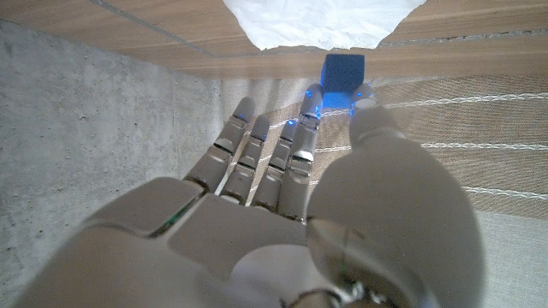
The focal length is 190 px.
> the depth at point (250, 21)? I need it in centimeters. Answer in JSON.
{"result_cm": 23.7}
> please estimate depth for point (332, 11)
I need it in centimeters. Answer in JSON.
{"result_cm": 21.5}
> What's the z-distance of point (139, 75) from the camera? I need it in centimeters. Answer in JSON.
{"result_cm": 50.3}
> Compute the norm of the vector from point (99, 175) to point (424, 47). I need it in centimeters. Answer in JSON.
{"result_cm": 69.8}
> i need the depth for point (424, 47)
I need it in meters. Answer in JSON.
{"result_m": 0.316}
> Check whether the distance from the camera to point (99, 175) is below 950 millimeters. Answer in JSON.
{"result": true}
